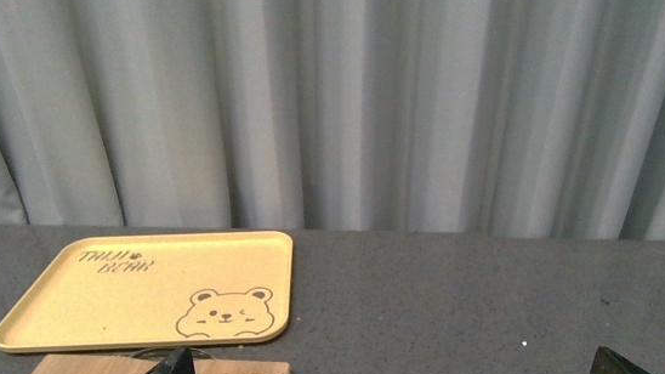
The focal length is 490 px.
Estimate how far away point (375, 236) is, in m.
0.701
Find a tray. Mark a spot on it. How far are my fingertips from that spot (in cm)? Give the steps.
Where the fingertips would meet: at (380, 360), depth ~ 10.0 cm
Tray: at (200, 288), depth ~ 58.1 cm
Forward = object depth - fingertip depth = 58.1 - 10.0 = 48.1 cm
Right of the fingertips ~ -17.8 cm
Down from the fingertips ~ 2.2 cm
Straight-line distance = sqrt(forward**2 + right**2 + down**2) = sqrt(48.1**2 + (-17.8)**2 + 2.2**2) = 51.3 cm
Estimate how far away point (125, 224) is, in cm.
74.0
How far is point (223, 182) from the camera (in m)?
0.702
